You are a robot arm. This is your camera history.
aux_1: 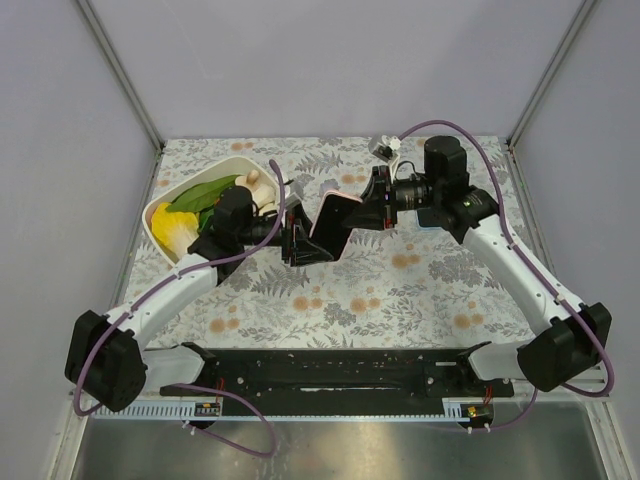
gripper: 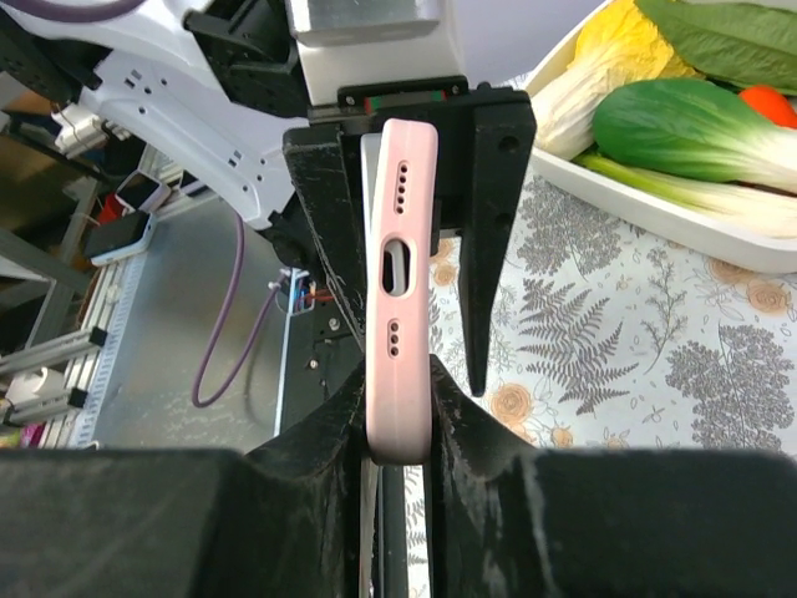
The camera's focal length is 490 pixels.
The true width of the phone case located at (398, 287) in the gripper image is 1.2 centimetres.
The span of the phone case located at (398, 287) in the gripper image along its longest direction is 7.1 centimetres.
